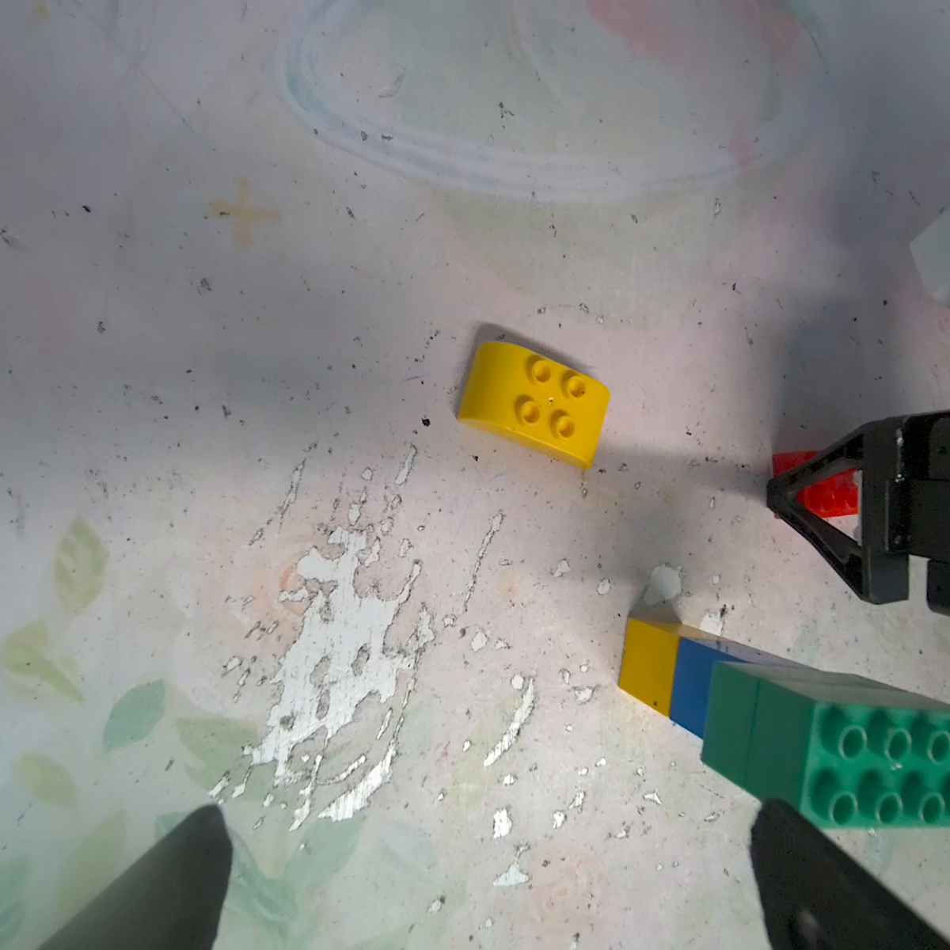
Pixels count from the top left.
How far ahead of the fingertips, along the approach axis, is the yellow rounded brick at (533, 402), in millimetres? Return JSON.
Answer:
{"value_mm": 143}
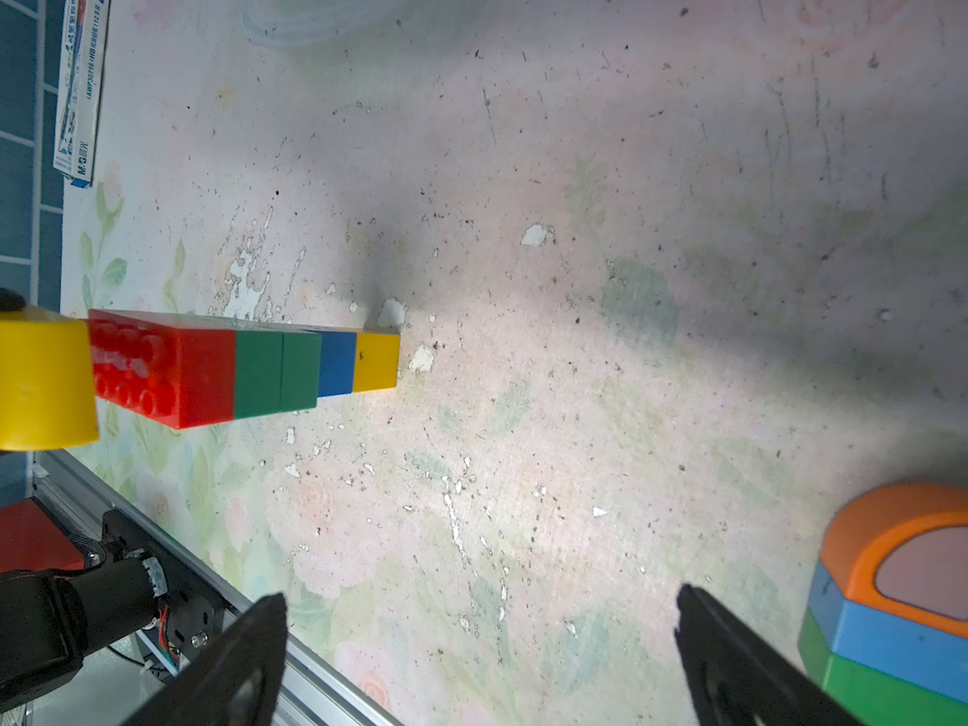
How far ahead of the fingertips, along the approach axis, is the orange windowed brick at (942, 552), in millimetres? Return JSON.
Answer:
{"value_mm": 30}
